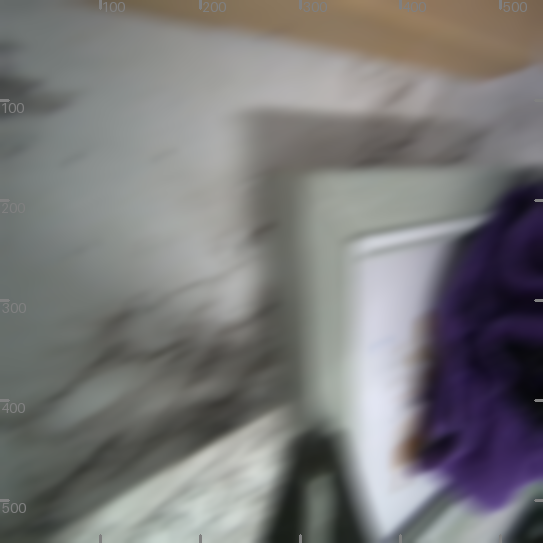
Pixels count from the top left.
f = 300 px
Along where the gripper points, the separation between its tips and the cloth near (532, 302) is 3 cm.
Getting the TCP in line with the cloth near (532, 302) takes 8 cm to the right and 3 cm up.
